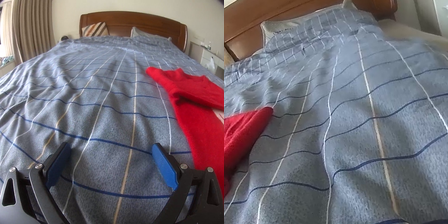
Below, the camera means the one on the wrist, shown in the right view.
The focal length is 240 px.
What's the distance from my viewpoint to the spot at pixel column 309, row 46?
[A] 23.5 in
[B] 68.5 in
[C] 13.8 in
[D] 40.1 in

D

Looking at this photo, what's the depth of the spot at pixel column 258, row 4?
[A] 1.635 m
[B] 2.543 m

A

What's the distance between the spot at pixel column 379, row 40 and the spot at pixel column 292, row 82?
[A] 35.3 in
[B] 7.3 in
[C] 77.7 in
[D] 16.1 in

B

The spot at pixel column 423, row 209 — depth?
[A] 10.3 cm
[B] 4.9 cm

A

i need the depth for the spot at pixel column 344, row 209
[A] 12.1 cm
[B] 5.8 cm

A

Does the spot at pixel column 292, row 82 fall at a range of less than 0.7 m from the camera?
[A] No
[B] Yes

B

